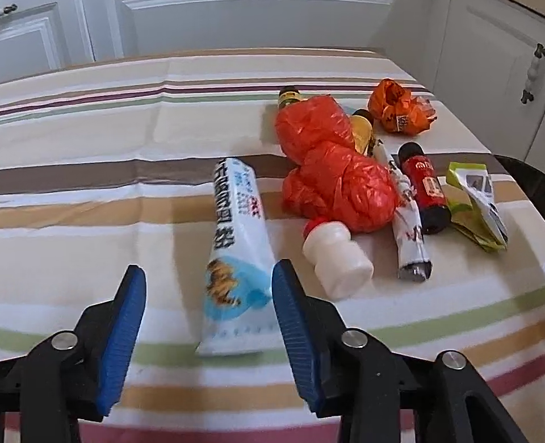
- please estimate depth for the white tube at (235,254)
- about 15.3 centimetres
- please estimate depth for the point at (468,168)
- about 19.4 centimetres
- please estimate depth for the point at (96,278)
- about 16.5 centimetres
